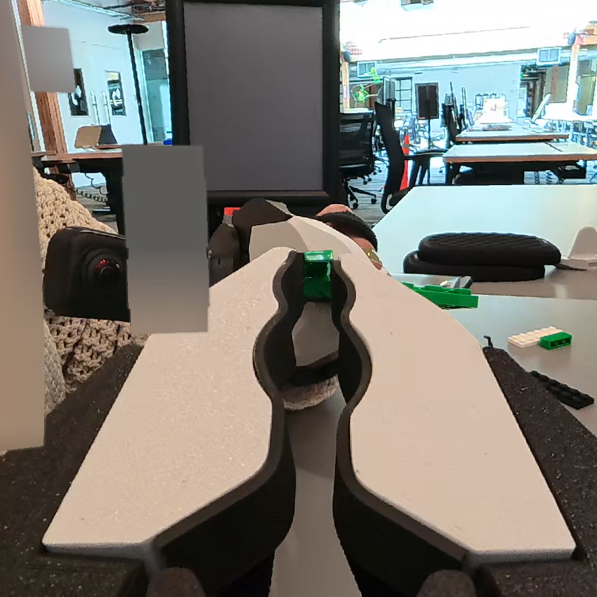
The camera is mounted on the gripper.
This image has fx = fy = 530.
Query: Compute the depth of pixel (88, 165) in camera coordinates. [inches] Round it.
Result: 160 in
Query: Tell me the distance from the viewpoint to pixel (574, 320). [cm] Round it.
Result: 47 cm
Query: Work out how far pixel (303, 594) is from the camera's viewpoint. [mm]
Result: 211 mm
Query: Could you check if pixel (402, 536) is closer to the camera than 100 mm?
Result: yes
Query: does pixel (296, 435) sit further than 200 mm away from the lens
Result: yes
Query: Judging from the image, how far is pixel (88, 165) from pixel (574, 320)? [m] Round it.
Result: 4.15 m
